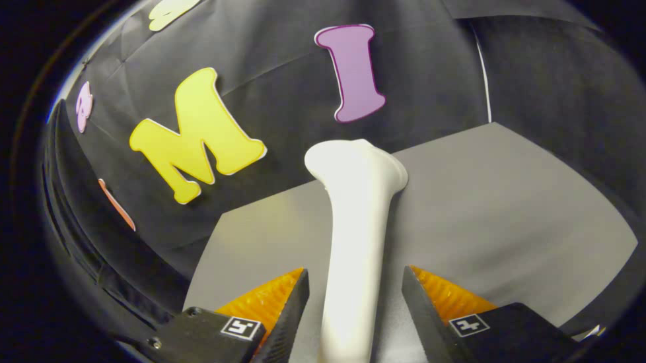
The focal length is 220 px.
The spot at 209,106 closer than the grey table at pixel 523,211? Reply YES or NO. NO
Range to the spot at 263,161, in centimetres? 53.1
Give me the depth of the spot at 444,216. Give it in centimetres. 18.2
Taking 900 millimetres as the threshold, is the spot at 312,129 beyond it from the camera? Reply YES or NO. NO
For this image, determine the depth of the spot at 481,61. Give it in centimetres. 36.1
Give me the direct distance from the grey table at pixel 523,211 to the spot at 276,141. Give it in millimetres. 508
